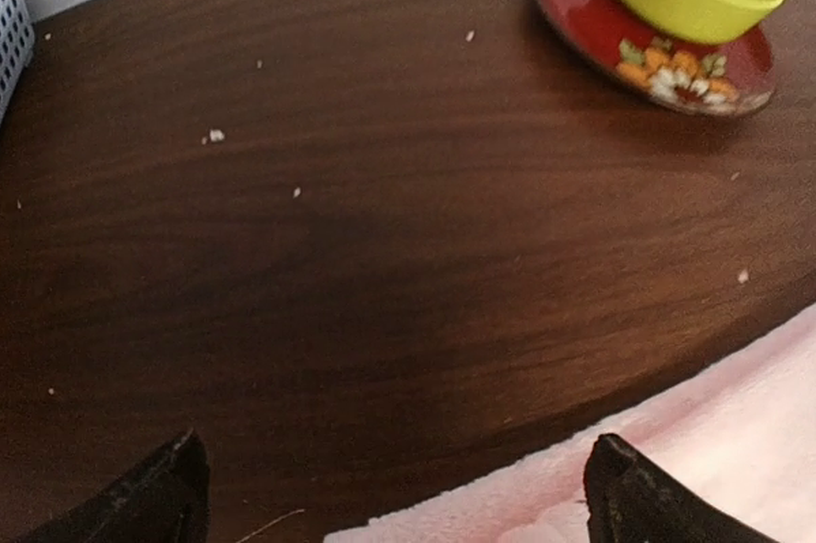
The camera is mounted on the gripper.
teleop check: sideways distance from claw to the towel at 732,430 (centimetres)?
right by 12.6 centimetres
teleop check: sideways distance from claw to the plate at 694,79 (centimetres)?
right by 15.8 centimetres
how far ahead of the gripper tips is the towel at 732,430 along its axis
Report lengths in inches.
roughly 0.9 inches
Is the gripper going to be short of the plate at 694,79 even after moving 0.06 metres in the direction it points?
yes
